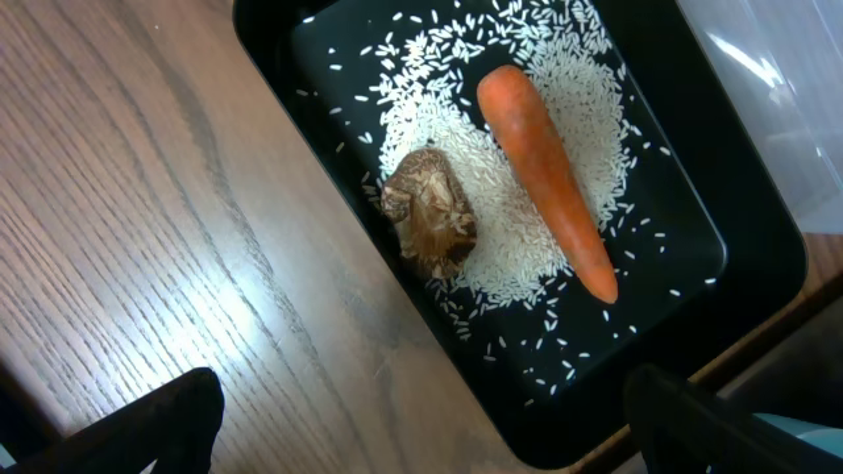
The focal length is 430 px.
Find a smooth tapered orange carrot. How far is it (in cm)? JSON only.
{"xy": [514, 107], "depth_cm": 20.9}
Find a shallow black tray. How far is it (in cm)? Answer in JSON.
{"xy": [733, 242], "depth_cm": 25.3}
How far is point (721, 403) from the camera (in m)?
0.073
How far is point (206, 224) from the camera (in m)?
0.220
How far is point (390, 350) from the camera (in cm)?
23.7
